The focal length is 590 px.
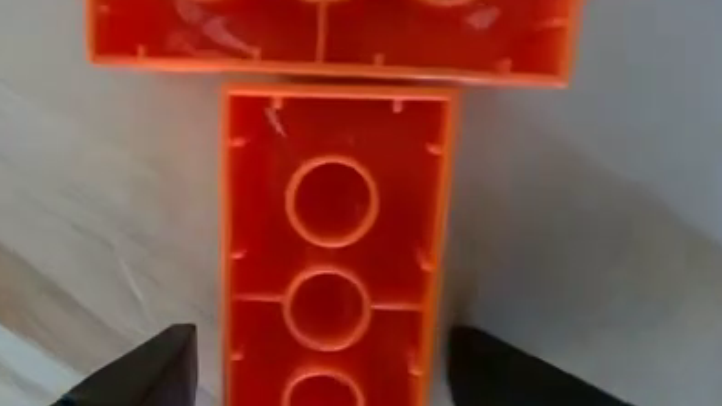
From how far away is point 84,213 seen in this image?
112 millimetres

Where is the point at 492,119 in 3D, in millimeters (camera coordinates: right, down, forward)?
(23, -15, 112)

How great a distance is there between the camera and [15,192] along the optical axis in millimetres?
111

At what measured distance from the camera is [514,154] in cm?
11.3

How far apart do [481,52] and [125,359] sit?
0.068m

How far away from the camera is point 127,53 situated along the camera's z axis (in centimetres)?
8.5

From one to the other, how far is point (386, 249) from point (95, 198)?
0.060 m

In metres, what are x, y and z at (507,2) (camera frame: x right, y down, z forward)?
(0.020, -0.027, 0.088)

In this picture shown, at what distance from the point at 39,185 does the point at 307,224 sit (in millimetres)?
61

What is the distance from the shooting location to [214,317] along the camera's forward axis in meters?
0.117

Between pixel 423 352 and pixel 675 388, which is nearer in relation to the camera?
pixel 423 352

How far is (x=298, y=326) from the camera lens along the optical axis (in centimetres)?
8.9

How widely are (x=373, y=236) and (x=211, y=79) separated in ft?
0.146

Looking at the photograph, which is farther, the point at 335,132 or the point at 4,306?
the point at 4,306

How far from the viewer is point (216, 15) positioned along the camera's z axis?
0.287 feet

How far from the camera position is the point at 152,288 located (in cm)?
11.5
